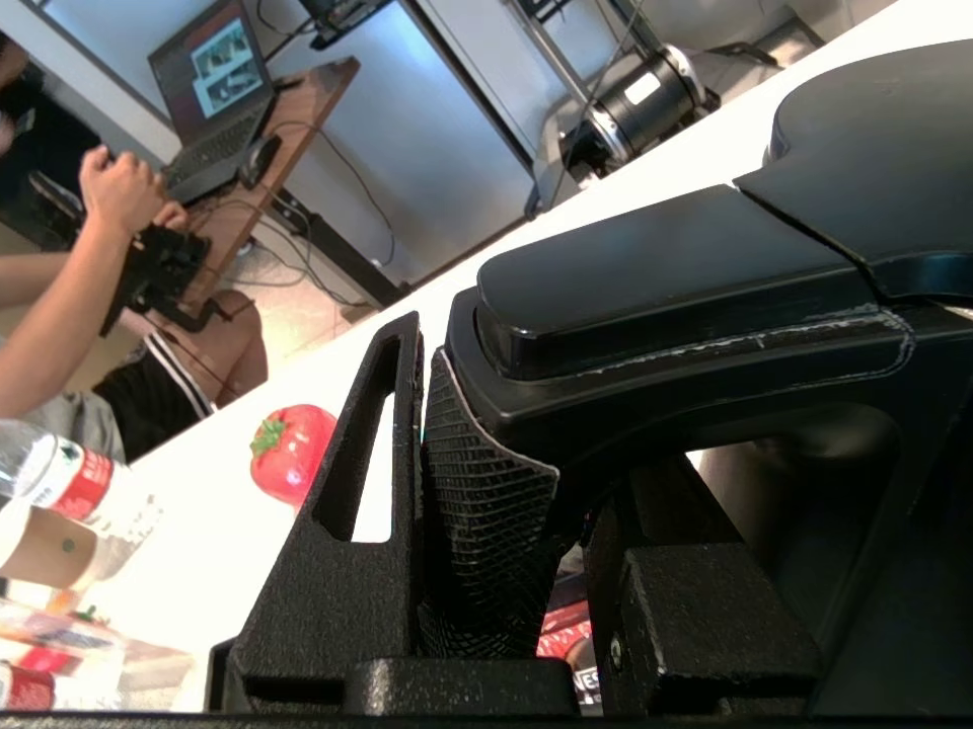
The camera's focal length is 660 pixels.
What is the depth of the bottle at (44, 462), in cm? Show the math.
Actual size ≈ 6.2 cm
Opposite edges: (27, 501), (56, 435)
Size in the image = √((56 − 27)² + (501 − 435)²) = 72 px
Distance = focal length × actual size / size in the image = 660 × 6.2 / 72 = 56.8 cm
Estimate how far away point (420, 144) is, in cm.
178.2
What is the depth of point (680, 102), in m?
1.147
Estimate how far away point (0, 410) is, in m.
0.870
